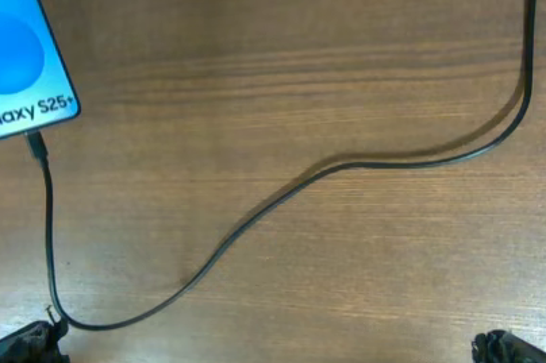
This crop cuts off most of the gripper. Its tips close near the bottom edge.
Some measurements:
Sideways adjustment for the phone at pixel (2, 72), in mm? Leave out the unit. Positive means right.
-190
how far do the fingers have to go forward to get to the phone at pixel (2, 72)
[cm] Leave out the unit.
23.5
